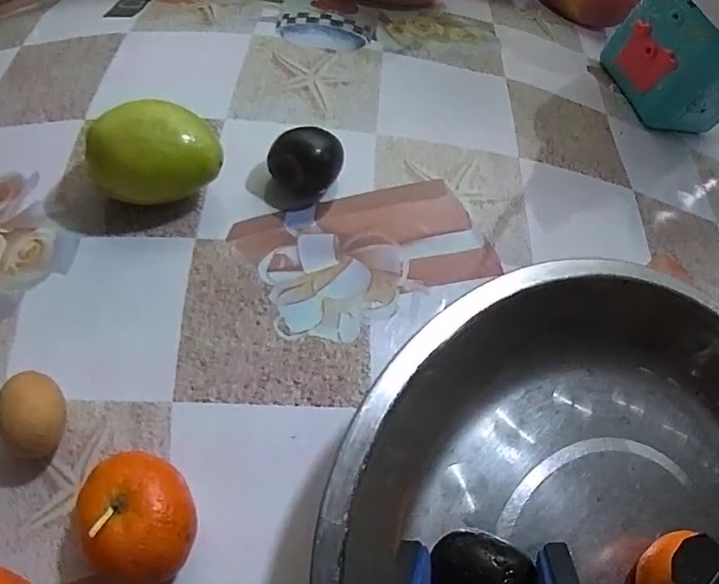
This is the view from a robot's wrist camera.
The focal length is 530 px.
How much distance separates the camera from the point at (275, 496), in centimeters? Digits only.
15.8
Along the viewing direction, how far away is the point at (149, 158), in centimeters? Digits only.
17.4
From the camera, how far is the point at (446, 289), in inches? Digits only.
8.0
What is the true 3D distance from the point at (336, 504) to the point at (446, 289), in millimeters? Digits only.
101
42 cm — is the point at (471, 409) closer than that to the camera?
yes
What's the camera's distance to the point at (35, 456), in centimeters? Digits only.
14.1
